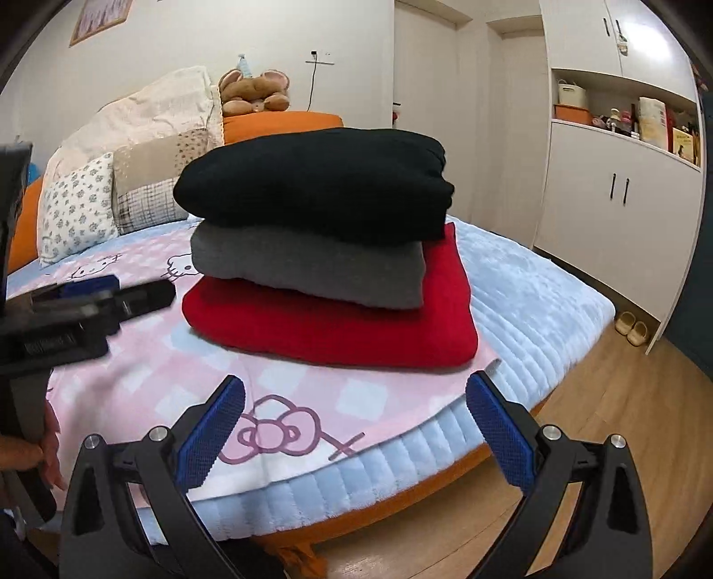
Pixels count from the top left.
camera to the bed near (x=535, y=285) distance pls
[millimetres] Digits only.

362

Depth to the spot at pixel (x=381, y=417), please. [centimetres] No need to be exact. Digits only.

19

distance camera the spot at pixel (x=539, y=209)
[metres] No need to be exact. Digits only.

1.33

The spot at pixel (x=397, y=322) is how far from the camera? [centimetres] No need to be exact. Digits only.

22

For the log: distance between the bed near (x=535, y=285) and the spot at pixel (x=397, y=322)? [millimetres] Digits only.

284

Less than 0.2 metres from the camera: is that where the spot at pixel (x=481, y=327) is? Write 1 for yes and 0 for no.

0

